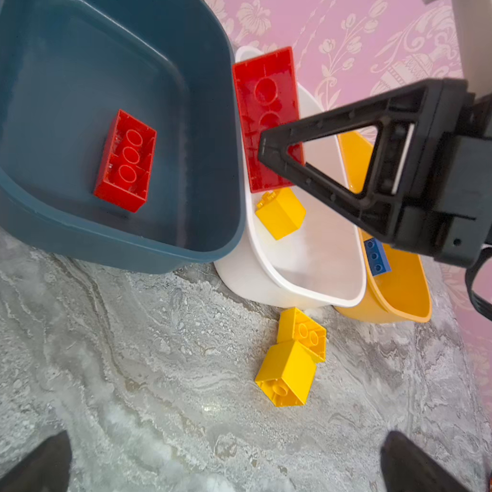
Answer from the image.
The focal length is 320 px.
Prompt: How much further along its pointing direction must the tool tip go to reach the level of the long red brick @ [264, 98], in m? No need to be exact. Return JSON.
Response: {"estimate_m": 0.13}

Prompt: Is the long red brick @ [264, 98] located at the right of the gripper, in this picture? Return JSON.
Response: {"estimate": true}

